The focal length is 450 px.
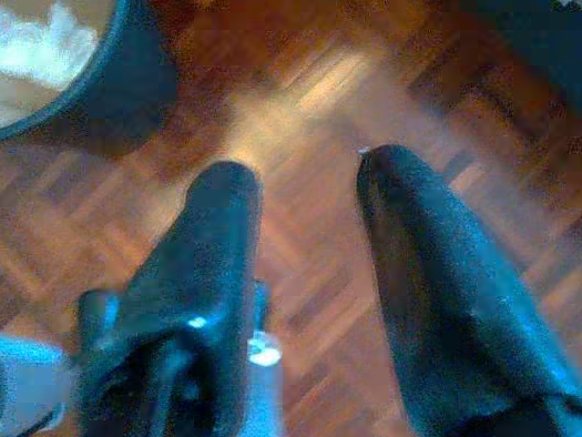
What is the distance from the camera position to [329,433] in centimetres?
68.0

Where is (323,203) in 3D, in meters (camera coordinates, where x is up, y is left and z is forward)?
(0.022, -0.048, 0.672)

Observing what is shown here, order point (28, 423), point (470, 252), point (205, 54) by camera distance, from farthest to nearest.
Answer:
point (205, 54) > point (28, 423) > point (470, 252)

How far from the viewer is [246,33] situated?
0.67 m

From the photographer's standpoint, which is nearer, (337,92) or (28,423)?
(28,423)

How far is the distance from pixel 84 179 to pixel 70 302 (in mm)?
187

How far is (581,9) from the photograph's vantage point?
0.53 metres

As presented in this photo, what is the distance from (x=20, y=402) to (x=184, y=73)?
0.48m

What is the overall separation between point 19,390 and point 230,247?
15.47 inches

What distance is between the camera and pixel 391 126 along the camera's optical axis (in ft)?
2.19

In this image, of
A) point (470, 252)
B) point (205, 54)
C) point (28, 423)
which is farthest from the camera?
point (205, 54)

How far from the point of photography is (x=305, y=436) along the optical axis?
679 millimetres

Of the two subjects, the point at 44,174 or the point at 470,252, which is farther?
the point at 44,174

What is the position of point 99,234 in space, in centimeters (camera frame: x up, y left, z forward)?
(-2.4, 28.8, 67.1)

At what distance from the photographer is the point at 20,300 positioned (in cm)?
67.2

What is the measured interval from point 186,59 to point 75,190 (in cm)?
25.7

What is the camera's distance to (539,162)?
0.67 meters

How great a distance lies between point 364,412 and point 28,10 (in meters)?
0.69

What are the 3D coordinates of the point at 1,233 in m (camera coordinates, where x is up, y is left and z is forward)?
(-0.023, 0.434, 0.670)

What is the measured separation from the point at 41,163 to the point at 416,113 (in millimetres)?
568

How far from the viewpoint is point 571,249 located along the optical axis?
0.68 metres

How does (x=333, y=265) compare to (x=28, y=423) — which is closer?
(x=28, y=423)

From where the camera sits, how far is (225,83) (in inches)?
26.27
